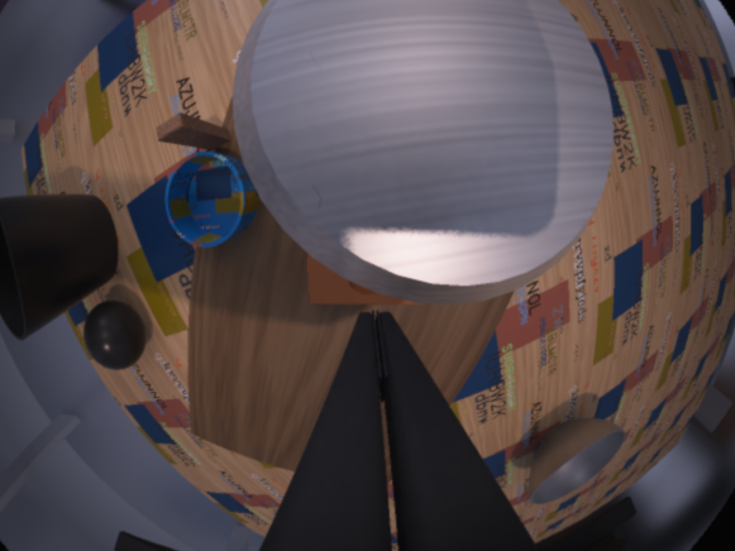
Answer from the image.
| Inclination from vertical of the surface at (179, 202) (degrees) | 2° |
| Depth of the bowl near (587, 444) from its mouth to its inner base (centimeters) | 5.5 centimeters |
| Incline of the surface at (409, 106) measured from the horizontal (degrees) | 0° |
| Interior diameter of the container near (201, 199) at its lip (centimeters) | 4.8 centimeters |
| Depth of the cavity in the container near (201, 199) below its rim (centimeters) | 2.1 centimeters |
